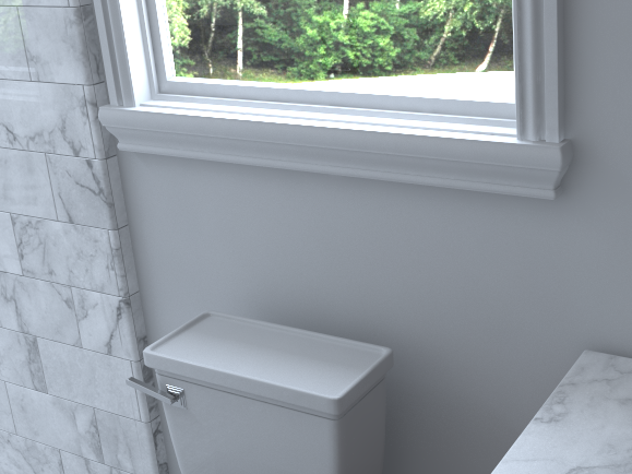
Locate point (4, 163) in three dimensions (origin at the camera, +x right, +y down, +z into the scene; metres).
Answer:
(-1.42, -0.34, 4.55)

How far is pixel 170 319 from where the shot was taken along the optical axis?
87.6 inches

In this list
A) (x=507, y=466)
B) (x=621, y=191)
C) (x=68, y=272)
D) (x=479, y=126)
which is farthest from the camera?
(x=68, y=272)

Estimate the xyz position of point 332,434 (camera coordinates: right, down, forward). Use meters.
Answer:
(0.03, 0.34, 1.68)

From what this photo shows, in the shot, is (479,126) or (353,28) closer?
(479,126)

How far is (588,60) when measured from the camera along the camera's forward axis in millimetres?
1463

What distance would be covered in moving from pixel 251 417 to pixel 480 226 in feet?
1.77

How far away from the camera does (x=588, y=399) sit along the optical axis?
1484 mm

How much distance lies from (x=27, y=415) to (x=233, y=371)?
2.96m

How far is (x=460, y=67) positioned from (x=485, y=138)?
40.0ft

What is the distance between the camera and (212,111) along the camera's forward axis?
1919mm

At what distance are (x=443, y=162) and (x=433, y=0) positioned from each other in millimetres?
12176

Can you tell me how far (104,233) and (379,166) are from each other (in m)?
0.75

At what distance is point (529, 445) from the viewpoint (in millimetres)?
1389

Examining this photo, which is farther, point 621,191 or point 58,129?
point 58,129

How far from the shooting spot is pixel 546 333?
5.51ft

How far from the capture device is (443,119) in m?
1.67

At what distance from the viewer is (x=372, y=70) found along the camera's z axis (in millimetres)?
13633

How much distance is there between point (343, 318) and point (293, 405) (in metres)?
0.27

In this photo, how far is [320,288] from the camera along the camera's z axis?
1939 millimetres

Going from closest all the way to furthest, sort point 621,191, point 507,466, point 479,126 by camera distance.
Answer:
1. point 507,466
2. point 621,191
3. point 479,126

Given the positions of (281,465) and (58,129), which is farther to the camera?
(58,129)

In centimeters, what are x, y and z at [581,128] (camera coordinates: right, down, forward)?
(42, -17, 151)
